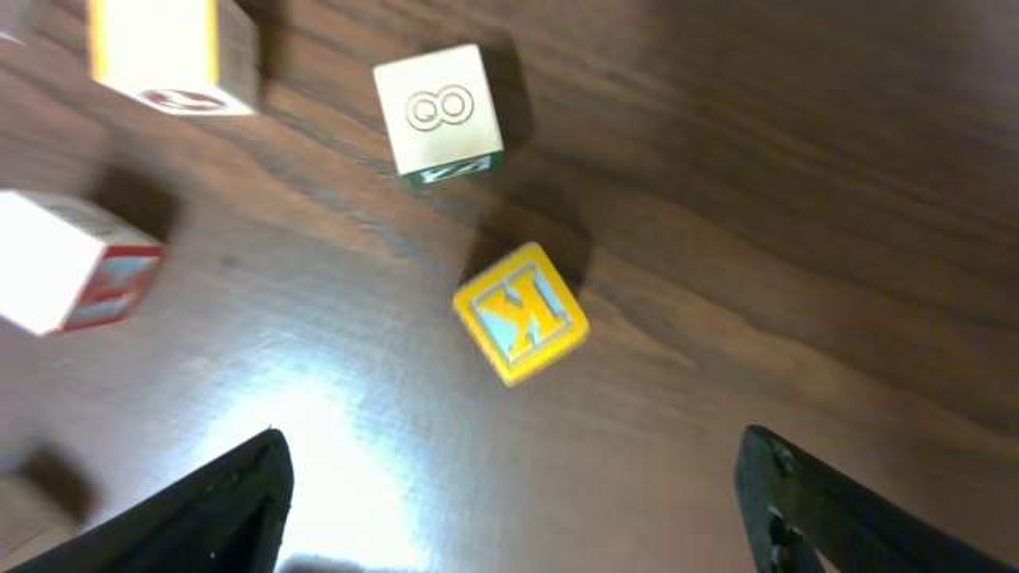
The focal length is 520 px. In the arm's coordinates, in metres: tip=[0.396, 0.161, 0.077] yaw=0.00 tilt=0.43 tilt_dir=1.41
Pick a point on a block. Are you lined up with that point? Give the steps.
Block: pixel (515, 304)
Where the gripper would land: (487, 383)
Offset right in the picture ≈ 0.006 m
Offset up in the picture ≈ 0.028 m
Picture right, in the arm's axes = (cos(yaw), sin(yaw)) = (cos(0.00), sin(0.00)) = (1.000, 0.000)
Picture up, in the arm's axes = (-sin(yaw), cos(yaw)) = (0.000, 1.000)
Move = offset right × picture right + offset up × picture up = 0.006 × (1.000, 0.000) + 0.028 × (0.000, 1.000) = (0.006, 0.028) m
New position = tip + move = (0.396, 0.161) + (0.006, 0.028) = (0.402, 0.189) m
Length of the move = √(0.006² + 0.028²) = 0.029 m
Lined up (within 0.02 m)? 0.029 ≥ 0.02, so no
